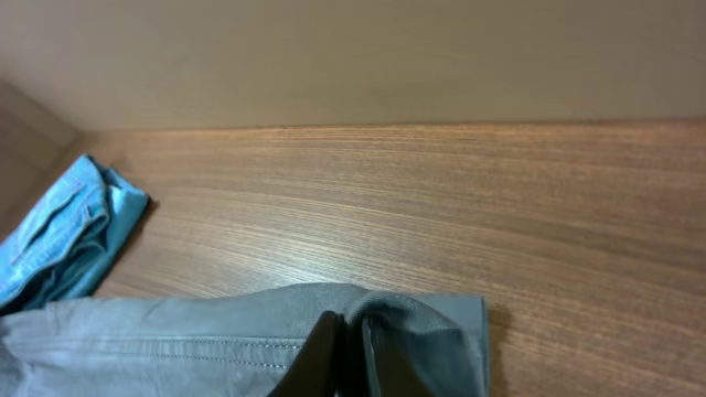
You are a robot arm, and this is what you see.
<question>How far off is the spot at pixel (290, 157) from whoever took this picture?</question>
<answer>40.8 centimeters.</answer>
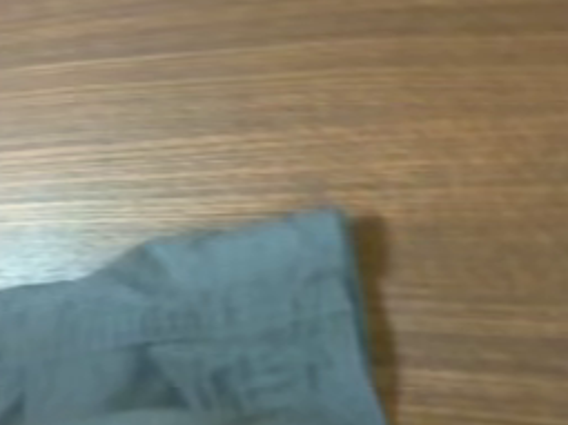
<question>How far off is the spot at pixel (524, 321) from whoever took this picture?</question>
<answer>25.2 centimeters.</answer>
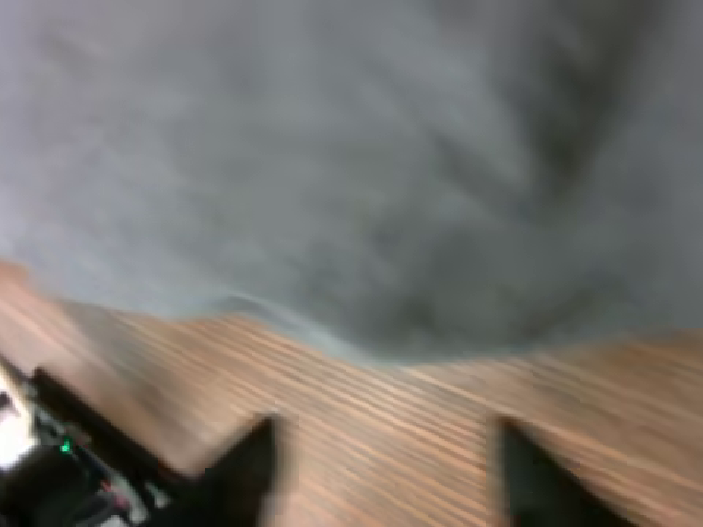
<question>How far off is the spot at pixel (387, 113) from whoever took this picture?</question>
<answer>9.8 centimeters.</answer>
